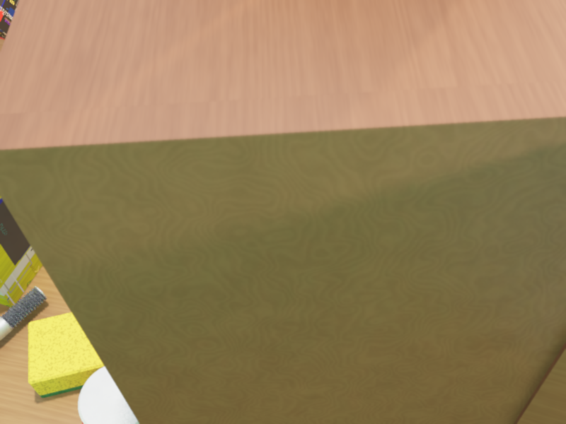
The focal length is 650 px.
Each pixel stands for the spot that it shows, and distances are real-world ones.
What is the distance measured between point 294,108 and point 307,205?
0.137ft

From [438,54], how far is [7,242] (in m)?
0.558

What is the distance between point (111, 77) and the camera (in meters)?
0.245

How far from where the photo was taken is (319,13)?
0.863 ft

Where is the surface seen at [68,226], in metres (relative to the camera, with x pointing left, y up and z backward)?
(0.085, -0.006, -0.258)

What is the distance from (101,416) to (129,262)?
29.8cm

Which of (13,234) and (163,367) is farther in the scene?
(13,234)

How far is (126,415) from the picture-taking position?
52.8cm

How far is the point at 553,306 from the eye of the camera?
0.323 m

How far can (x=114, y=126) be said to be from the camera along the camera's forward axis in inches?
8.96

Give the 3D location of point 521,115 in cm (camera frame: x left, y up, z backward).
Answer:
(-8.1, 3.3, -22.2)

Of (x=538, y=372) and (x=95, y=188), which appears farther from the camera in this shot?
(x=538, y=372)

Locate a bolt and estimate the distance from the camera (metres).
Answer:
[20,310], 0.685 metres

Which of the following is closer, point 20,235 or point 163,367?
point 163,367

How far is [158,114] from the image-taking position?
23.0cm

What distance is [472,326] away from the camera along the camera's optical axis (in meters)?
0.337

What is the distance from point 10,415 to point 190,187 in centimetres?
50.2

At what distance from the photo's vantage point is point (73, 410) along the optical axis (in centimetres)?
63.7
